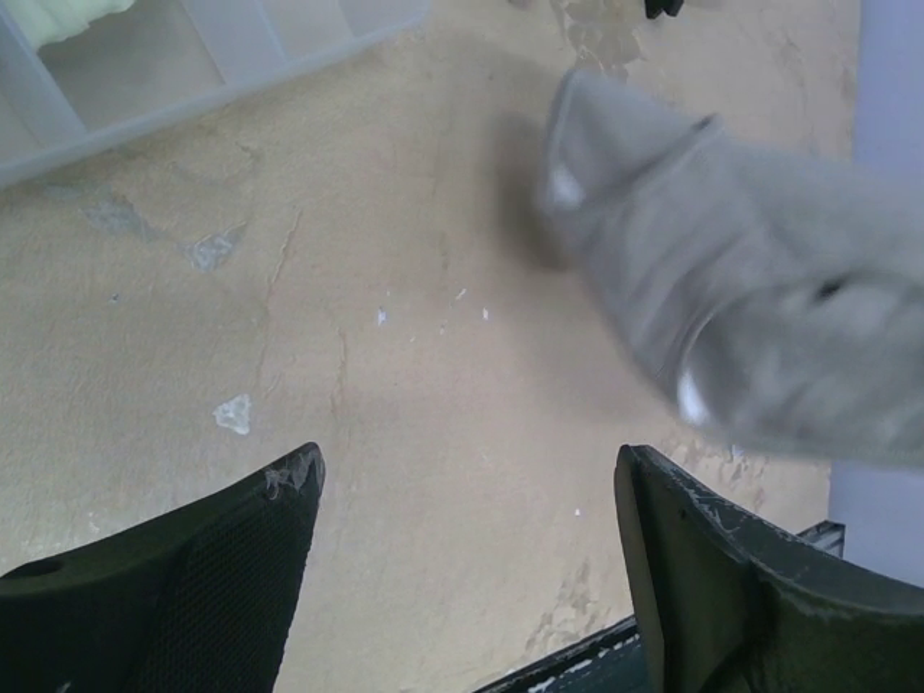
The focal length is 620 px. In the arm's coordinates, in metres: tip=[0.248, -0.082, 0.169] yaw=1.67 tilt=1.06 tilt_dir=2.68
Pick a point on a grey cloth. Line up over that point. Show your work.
Grey cloth: at (864, 318)
Going straight down, the gripper lands at: (231, 407)
Gap right in the picture ≈ 0.194 m
Gap up in the picture ≈ 0.041 m
Picture right, in the arm's axes = (cos(yaw), sin(yaw)) = (cos(1.67), sin(1.67)) = (-0.099, 0.995)
Picture up, in the arm's axes = (-sin(yaw), cos(yaw)) = (-0.995, -0.099)
Move = gap right * picture right + gap up * picture up = 0.194 * (-0.099, 0.995) + 0.041 * (-0.995, -0.099) = (-0.060, 0.189) m
Target = tip + move = (0.248, -0.082) + (-0.060, 0.189) = (0.188, 0.107) m
Distance to move = sqrt((-0.060)^2 + 0.189^2) = 0.198 m
Lined up before the move (within 0.02 m)? 0.198 >= 0.02, so no
